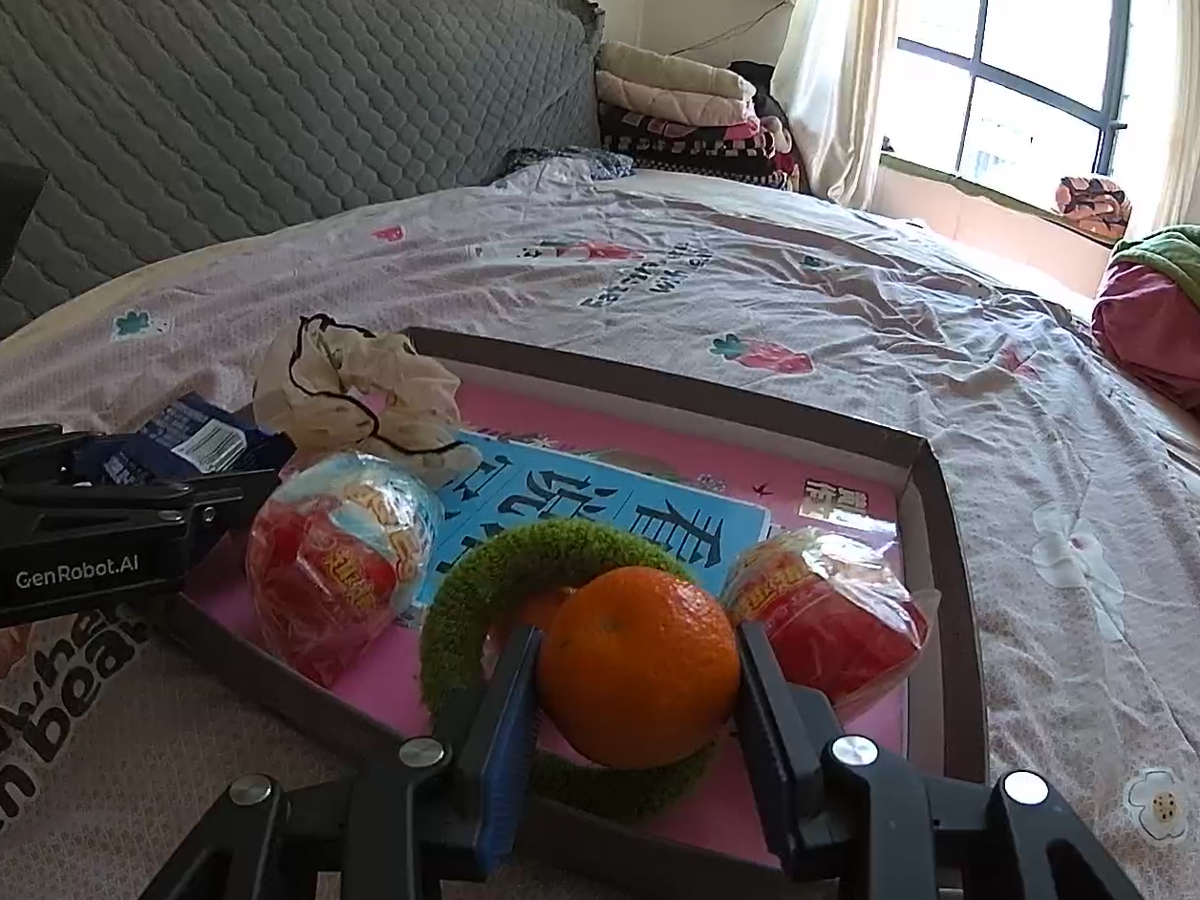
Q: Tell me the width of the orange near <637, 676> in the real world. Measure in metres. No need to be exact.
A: 0.04 m
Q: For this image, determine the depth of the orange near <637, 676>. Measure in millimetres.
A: 96 mm
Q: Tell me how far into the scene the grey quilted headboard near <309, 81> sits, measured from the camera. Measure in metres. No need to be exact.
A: 0.65 m
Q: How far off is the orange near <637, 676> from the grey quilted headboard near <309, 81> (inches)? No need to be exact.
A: 40 in
